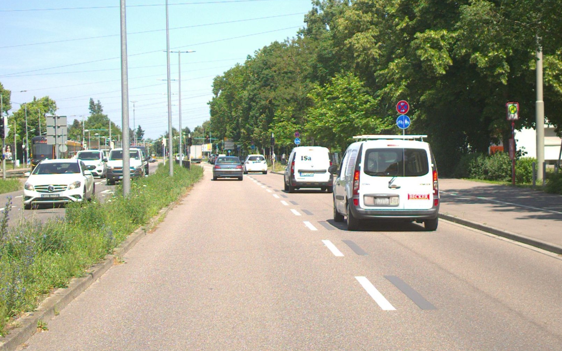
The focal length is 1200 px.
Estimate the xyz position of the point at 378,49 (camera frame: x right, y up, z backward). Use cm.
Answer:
(647, 826, -7907)

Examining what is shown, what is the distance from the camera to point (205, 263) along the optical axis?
16.4 m

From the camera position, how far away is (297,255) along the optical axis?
17.4 metres

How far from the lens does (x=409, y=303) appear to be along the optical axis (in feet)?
39.6

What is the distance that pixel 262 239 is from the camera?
2067 centimetres

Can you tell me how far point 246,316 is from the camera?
11.1 m

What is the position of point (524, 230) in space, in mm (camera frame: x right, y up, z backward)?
(4352, -982, -21486)

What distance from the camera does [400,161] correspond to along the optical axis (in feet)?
72.5

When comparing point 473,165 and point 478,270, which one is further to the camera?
point 473,165

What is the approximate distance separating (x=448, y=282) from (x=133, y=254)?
5339 millimetres

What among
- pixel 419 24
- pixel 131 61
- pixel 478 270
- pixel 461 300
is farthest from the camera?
pixel 419 24

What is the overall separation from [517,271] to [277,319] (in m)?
5.36

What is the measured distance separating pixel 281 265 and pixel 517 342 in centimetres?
674

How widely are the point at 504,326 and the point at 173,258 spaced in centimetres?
749

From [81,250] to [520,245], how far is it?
8092 millimetres

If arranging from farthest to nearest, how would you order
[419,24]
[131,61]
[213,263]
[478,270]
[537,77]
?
[419,24] > [537,77] > [131,61] > [213,263] > [478,270]

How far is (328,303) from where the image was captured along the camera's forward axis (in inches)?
477

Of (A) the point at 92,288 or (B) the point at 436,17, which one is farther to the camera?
(B) the point at 436,17

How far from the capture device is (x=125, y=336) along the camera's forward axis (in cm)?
997

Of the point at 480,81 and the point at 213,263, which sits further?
the point at 480,81

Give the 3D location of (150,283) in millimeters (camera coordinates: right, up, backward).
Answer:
(-1519, -1252, -13979)

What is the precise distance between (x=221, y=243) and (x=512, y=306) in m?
8.51

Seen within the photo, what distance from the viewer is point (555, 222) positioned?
76.0 ft
